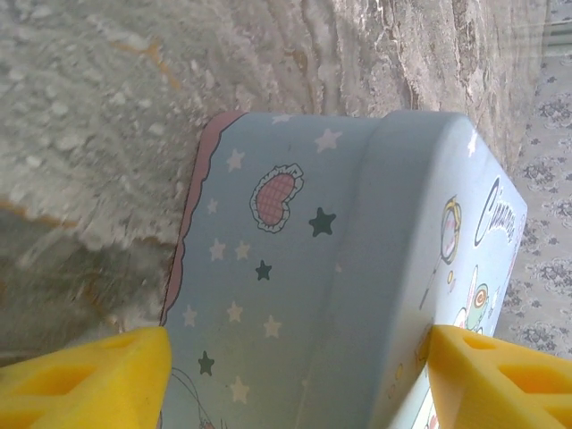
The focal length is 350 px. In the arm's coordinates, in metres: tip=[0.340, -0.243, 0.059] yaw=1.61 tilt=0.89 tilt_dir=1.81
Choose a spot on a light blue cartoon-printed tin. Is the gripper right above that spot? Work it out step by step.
Light blue cartoon-printed tin: at (338, 236)
Going straight down, the gripper lands at: (295, 346)
Offset right in the image: about 0.003 m
Offset up in the image: about 0.033 m
Image right, in the arm's axes = (cos(yaw), sin(yaw)) = (cos(1.61), sin(1.61)) = (-0.039, 0.999)
Image up, in the arm's axes = (-sin(yaw), cos(yaw)) = (-0.999, -0.039)
Move = offset right * image right + offset up * image up = 0.003 * (-0.039, 0.999) + 0.033 * (-0.999, -0.039) = (-0.033, 0.002) m
Target = tip + move = (0.340, -0.243) + (-0.033, 0.002) = (0.307, -0.241) m
Distance to move = sqrt((-0.033)^2 + 0.002^2) = 0.033 m
Lined up (within 0.02 m)? 0.033 >= 0.02, so no
